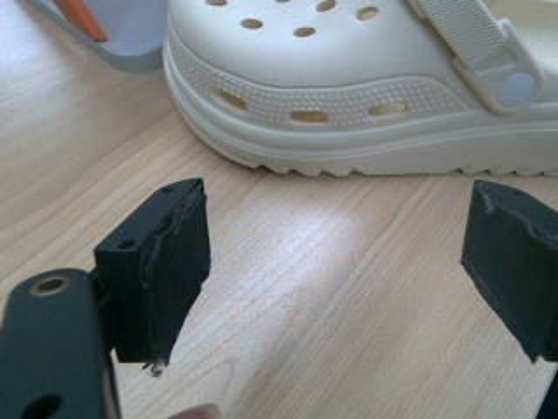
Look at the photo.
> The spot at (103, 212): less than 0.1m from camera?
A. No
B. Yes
A
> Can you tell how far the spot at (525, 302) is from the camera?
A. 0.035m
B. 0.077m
B
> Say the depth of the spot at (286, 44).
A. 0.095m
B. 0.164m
B
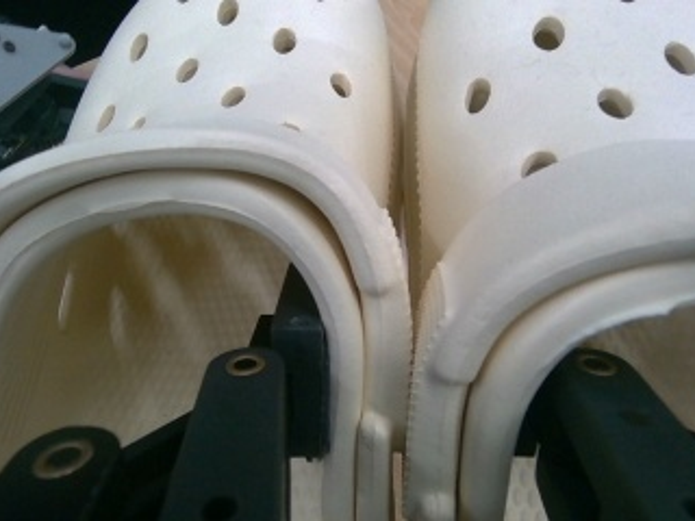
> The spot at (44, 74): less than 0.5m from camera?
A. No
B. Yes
B
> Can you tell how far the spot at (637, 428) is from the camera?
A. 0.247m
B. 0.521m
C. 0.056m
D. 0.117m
C
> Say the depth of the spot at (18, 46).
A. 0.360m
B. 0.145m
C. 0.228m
C
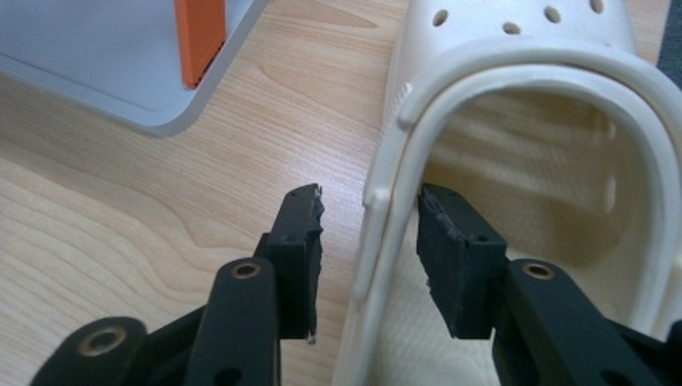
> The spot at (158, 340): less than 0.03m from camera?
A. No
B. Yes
A
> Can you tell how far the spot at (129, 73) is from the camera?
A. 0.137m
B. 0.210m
B
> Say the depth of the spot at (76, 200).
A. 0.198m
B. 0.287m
A
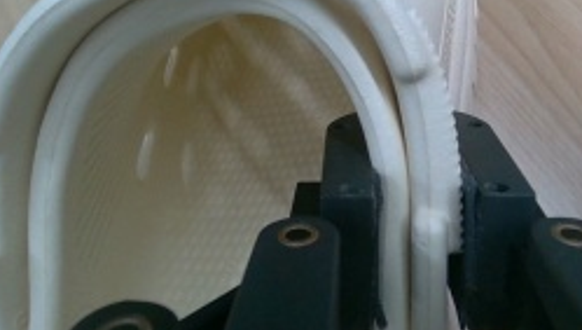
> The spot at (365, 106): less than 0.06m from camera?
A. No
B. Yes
A
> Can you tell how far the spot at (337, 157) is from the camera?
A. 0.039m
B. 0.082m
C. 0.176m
B
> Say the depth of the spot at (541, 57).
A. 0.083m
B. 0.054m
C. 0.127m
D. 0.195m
D
